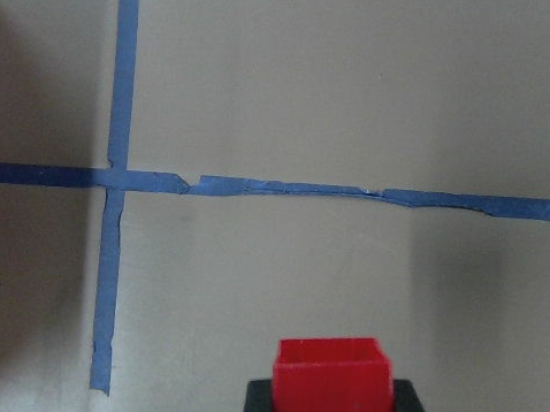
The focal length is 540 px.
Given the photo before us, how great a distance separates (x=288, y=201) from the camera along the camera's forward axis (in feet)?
0.85

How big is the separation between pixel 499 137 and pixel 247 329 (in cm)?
15.2

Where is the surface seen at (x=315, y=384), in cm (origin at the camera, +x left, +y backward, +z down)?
(-1.1, -13.8, 4.7)

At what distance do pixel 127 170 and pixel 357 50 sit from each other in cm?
12.6

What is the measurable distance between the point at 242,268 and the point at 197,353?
47 millimetres

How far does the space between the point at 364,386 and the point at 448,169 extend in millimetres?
146

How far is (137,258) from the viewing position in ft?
0.86

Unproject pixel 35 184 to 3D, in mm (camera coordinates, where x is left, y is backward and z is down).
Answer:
(118, -268, -10)

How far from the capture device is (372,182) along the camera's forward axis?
0.26m

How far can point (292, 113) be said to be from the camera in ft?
0.85

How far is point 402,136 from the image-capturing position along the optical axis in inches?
10.10

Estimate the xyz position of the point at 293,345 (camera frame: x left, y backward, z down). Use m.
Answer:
(-0.006, -0.160, 0.042)

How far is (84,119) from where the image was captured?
267mm

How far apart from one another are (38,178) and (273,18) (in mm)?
139

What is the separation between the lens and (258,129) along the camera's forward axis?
26.1 cm

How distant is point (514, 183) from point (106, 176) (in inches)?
7.76

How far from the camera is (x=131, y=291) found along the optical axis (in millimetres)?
263

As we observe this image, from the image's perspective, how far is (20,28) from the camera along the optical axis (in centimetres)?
27.1
